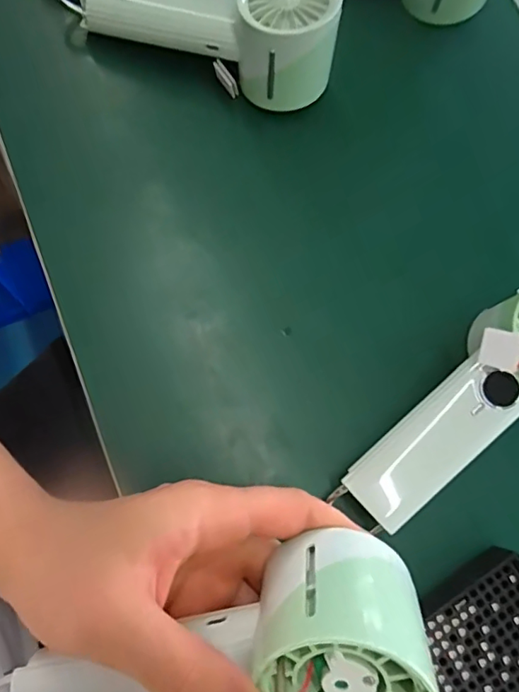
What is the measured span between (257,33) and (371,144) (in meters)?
0.11

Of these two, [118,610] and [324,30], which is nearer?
[118,610]

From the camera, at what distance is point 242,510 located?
20.6cm

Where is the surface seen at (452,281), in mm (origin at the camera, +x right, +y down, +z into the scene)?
(128, -42, 368)

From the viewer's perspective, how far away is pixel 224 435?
12.64 inches

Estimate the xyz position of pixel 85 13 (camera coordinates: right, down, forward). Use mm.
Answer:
(-121, -228, 357)

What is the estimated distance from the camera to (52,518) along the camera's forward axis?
0.20m

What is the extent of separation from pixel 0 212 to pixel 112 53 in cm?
39.6

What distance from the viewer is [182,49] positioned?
365 mm

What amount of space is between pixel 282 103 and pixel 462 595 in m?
0.33

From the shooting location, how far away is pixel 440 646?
0.29 meters

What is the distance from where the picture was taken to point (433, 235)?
37.6 centimetres

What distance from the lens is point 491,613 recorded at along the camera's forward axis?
297 millimetres

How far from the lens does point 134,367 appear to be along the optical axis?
1.058 ft

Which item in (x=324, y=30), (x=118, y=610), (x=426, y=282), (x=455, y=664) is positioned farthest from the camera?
(x=426, y=282)

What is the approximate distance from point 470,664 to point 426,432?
0.13 metres

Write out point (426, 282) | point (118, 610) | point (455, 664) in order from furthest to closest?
point (426, 282), point (455, 664), point (118, 610)

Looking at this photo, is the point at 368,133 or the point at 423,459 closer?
the point at 423,459

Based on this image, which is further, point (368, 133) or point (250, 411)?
point (368, 133)

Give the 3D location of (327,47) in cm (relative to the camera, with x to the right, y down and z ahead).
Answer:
(3.9, -18.1, 33.1)

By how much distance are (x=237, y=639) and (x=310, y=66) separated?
0.32 m

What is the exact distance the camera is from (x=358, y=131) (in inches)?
15.37

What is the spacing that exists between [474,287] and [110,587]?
301 mm
